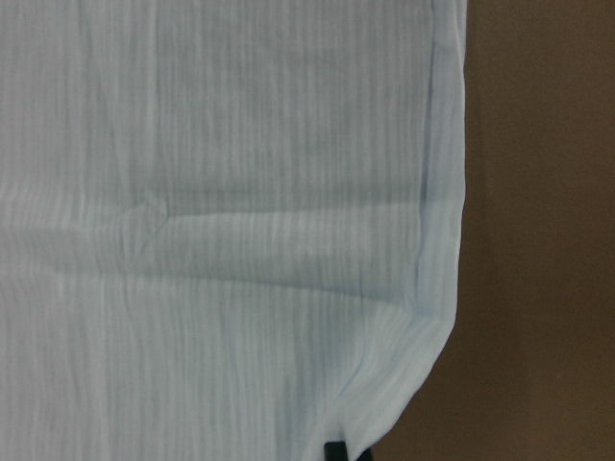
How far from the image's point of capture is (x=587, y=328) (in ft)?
0.584

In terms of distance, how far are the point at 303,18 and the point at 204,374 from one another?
6.30 inches

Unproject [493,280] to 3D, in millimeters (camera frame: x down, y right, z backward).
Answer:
(21, 76, -182)

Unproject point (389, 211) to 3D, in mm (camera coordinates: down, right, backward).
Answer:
(-7, 34, -186)

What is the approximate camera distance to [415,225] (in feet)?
0.604

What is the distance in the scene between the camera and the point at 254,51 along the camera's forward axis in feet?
0.629

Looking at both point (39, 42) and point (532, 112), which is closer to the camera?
point (532, 112)

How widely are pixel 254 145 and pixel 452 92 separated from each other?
0.085 meters

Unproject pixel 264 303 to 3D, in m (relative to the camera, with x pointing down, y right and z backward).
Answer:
(0.032, -0.019, -0.193)

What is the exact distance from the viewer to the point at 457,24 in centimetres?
18.1

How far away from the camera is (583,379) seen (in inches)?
7.02

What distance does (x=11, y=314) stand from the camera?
206 millimetres

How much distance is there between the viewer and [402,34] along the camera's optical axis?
18.4cm

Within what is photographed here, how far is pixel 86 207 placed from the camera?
0.659 ft

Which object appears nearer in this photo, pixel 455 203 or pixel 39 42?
pixel 455 203

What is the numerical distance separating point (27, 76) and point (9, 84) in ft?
0.033

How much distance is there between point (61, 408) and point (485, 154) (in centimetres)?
21.9

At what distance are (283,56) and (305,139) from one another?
0.037 meters

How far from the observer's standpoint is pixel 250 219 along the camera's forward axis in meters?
0.194

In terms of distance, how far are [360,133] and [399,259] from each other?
5.5cm
